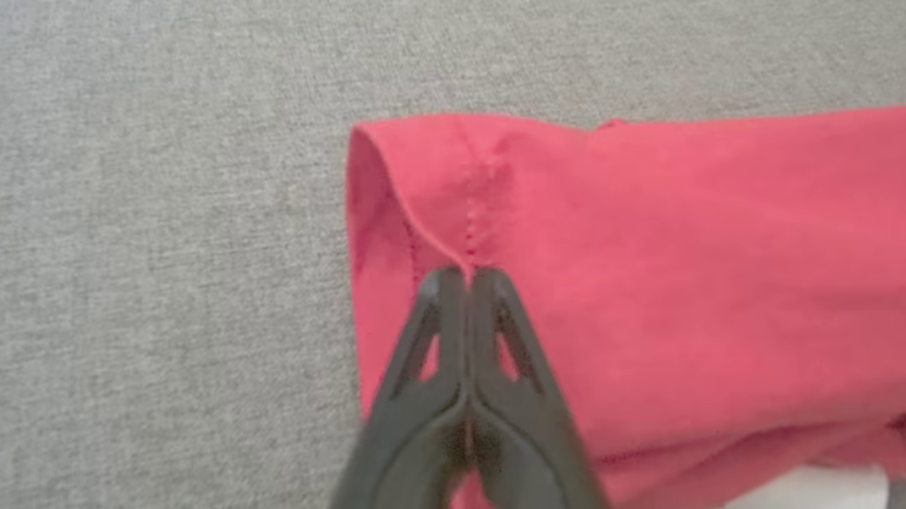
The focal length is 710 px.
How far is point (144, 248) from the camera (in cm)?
15.0
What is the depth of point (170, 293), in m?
0.145
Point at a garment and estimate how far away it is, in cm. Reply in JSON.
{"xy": [851, 286], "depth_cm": 11.8}
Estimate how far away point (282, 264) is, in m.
0.152
